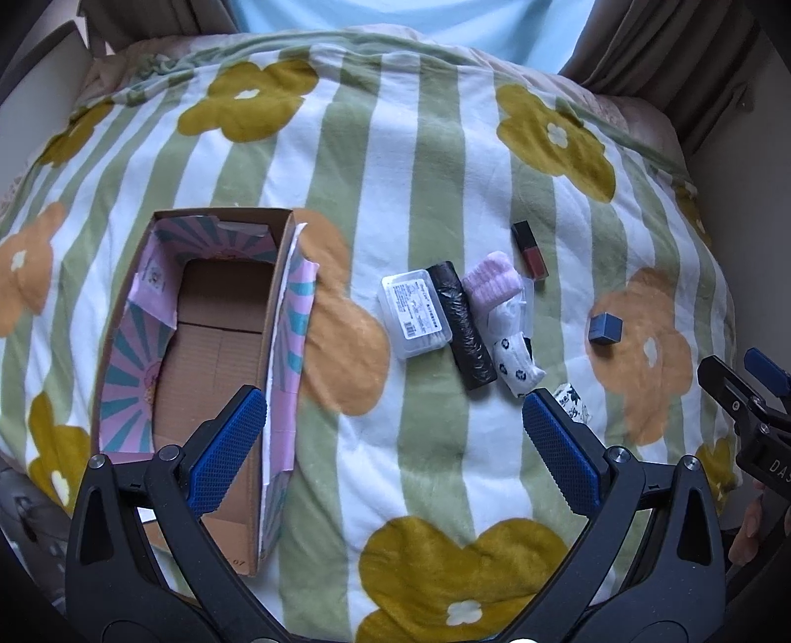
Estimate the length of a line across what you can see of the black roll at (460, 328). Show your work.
True size ≈ 14.7 cm
Edges: (437, 264), (482, 385)
Apparent size = √((482 − 437)² + (385 − 264)²) = 129 px
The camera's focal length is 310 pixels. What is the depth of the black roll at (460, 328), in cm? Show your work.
Depth = focal length × true size ÷ apparent size = 310 × 14.7 ÷ 129 = 35.3 cm
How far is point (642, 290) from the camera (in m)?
0.383
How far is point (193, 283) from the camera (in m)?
0.313
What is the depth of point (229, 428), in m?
0.080
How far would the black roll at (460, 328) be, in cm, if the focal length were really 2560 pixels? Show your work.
Depth = focal length × true size ÷ apparent size = 2560 × 14.7 ÷ 129 = 291.7 cm
